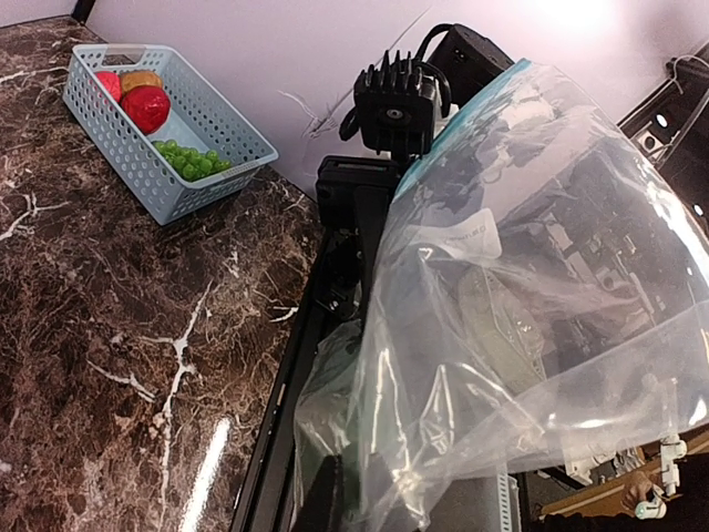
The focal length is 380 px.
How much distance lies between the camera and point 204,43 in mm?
615

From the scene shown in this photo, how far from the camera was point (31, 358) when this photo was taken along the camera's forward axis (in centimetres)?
23.7

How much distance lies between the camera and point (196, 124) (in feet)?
1.84

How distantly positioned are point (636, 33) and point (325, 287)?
2.467ft

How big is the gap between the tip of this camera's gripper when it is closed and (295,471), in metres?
0.31

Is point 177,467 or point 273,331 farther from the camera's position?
point 273,331

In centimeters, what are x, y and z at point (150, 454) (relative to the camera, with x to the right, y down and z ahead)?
(-16.6, 15.9, 26.7)

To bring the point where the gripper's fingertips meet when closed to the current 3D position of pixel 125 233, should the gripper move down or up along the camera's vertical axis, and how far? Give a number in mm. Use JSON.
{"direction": "up", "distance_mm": 93}

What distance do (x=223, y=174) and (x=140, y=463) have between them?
321 mm

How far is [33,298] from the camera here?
0.867 feet

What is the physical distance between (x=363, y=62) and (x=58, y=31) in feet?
1.91

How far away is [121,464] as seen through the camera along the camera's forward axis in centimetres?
24.5

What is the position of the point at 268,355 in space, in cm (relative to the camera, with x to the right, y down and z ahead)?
(-8.8, 10.1, 42.7)

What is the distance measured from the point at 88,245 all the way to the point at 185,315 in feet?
0.43

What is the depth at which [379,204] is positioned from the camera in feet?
0.67

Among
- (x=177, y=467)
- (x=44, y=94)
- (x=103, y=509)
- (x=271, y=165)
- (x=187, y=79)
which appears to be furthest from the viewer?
(x=271, y=165)

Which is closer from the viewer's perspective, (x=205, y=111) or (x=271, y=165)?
(x=205, y=111)

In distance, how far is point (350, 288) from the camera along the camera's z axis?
1.960 ft

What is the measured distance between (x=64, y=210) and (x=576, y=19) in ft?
2.74

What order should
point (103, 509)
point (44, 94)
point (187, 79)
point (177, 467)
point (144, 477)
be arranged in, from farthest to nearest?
point (187, 79)
point (44, 94)
point (177, 467)
point (144, 477)
point (103, 509)

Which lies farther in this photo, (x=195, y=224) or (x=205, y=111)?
(x=205, y=111)

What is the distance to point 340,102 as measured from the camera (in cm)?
66.3

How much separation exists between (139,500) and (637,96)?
964 millimetres

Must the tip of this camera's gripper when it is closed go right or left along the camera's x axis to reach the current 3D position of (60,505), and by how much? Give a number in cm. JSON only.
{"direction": "left", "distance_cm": 21.5}

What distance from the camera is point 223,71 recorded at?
2.119 feet

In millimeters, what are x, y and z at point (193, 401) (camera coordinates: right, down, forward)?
(-145, 128, 328)

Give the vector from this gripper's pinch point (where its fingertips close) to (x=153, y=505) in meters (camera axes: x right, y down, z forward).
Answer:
(-0.159, 0.141, 0.149)
